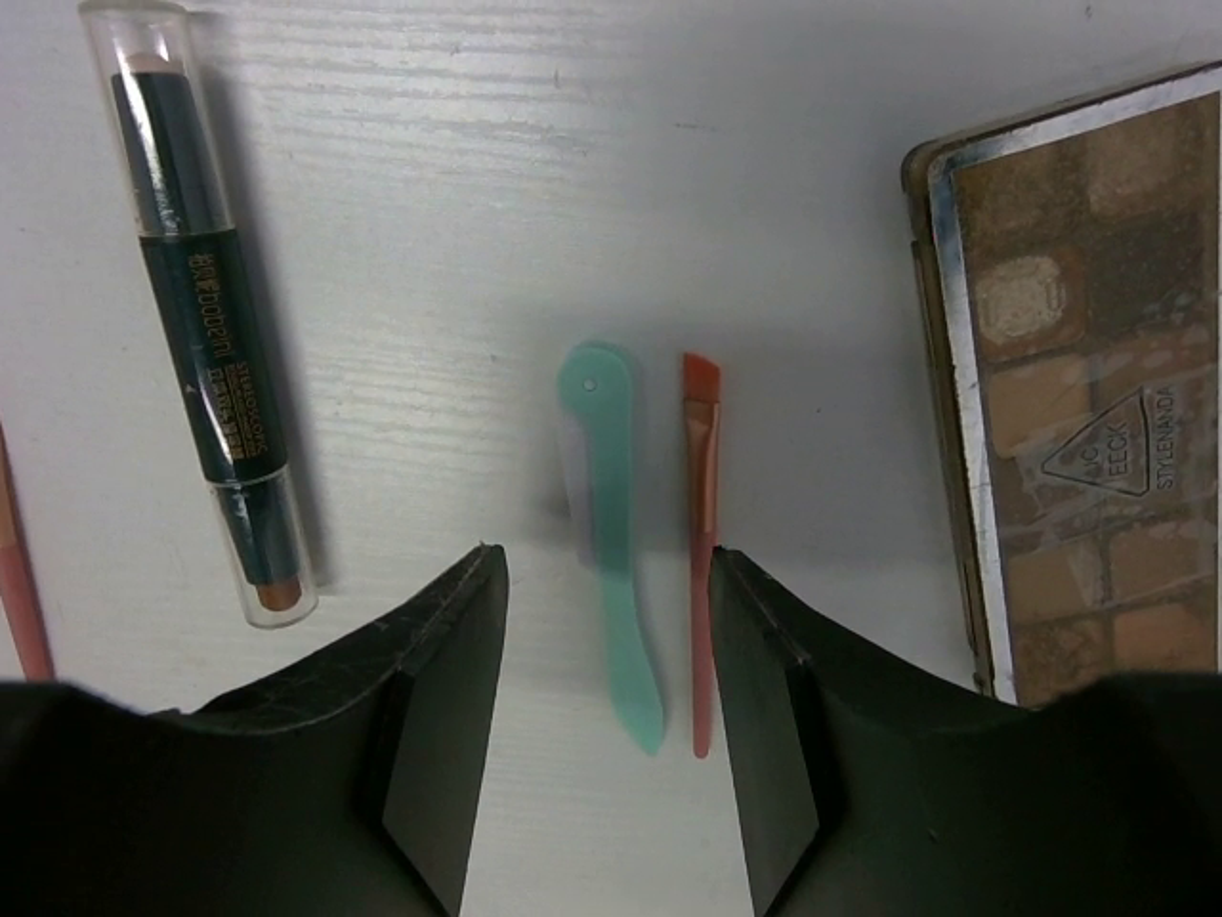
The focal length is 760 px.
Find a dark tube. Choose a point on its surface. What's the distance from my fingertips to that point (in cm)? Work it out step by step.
Where the fingertips would meet: at (604, 561), depth ~ 14.9 cm
Dark tube: at (210, 316), depth ~ 14.1 cm
Ahead = object depth - fingertip depth = 14.1 - 14.9 = -0.8 cm
Right of the fingertips ~ -7.4 cm
Down from the fingertips ~ -4.7 cm
Total distance = sqrt(ahead**2 + right**2 + down**2) = sqrt((-0.8)**2 + (-7.4)**2 + (-4.7)**2) = 8.8 cm
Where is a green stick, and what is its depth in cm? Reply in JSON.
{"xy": [615, 545], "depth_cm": 17.1}
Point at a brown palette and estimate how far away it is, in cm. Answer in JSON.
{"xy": [1079, 383], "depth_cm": 14.3}
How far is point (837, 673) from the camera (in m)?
0.082
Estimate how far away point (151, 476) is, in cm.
17.0
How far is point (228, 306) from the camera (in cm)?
14.2
